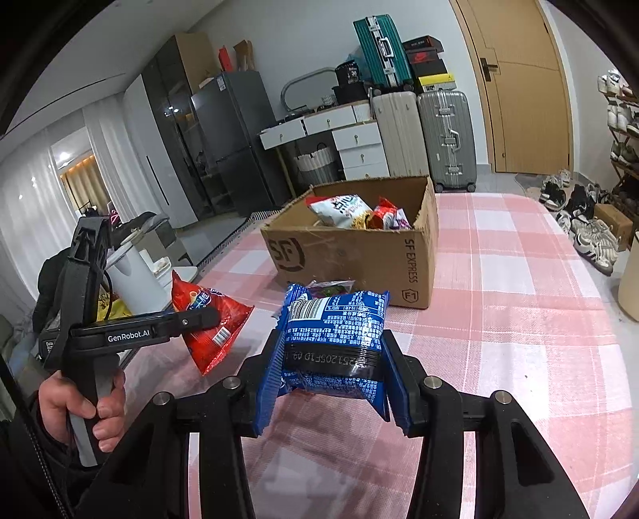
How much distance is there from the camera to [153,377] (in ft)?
1.009

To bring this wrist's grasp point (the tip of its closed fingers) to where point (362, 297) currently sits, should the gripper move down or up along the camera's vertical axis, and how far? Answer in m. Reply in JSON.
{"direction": "up", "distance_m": 0.025}

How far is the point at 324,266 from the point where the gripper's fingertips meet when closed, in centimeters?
19.3

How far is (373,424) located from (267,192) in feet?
8.546

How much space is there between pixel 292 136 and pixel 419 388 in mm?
2392

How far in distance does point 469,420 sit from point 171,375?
404 millimetres

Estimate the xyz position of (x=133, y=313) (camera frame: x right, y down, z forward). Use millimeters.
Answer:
(-708, 142, 662)

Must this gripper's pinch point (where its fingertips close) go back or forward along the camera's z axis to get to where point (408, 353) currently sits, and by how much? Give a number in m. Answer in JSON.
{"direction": "forward", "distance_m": 0.120}

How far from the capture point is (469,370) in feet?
0.678

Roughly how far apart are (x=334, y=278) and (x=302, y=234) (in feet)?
0.236

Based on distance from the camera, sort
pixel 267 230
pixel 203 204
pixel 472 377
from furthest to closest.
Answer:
pixel 203 204, pixel 267 230, pixel 472 377

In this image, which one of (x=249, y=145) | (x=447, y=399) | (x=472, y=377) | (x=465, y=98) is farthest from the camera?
(x=249, y=145)

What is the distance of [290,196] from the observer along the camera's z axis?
2.677m

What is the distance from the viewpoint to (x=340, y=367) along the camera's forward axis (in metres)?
0.096

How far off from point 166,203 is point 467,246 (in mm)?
4164

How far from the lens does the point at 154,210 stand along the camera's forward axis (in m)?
3.171

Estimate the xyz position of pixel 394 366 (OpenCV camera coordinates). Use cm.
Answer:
(2.4, 3.5, 8.5)

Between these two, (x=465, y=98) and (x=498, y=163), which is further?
(x=498, y=163)

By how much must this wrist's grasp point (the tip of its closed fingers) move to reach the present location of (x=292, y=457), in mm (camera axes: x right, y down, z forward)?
(-38, 141, 56)

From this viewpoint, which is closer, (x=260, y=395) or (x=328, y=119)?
(x=260, y=395)

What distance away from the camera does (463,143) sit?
152.0 cm

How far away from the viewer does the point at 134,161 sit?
8.775ft

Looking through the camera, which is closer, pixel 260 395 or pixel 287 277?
pixel 260 395

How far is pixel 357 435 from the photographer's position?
19.1 cm

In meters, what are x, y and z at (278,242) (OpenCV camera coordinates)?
(-0.071, -0.042, 0.327)

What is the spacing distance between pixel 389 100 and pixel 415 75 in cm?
34.3

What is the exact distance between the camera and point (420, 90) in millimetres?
1472
